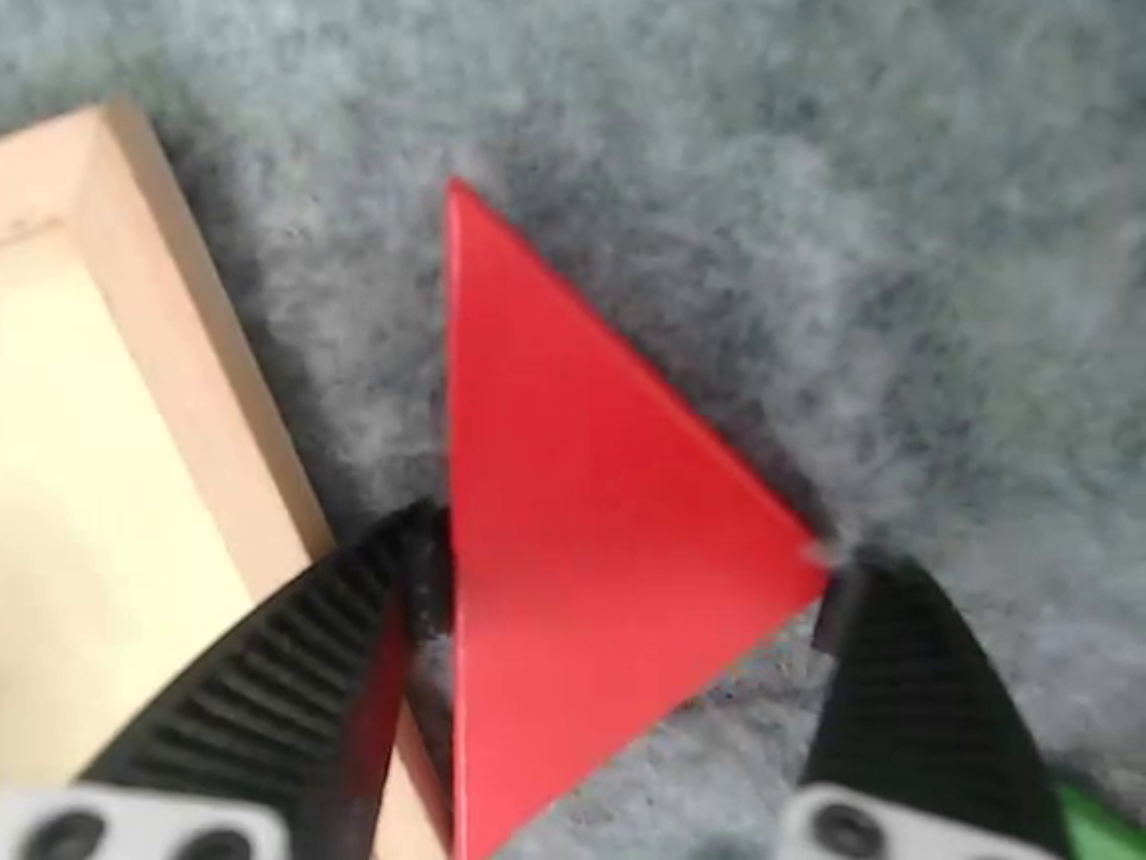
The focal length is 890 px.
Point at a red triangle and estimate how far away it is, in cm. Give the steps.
Pixel: (626, 561)
Edge pixels: (453, 521), (792, 516)
Size in pixels = √((792 - 453)² + (521 - 516)²) = 339 px
Real size ≈ 4.1 cm
Distance from the camera = focal length · real size / size in pixels = 890 · 4.1 / 339 = 10.8 cm
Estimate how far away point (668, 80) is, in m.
0.10
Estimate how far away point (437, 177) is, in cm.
10.2
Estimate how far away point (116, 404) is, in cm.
11.6
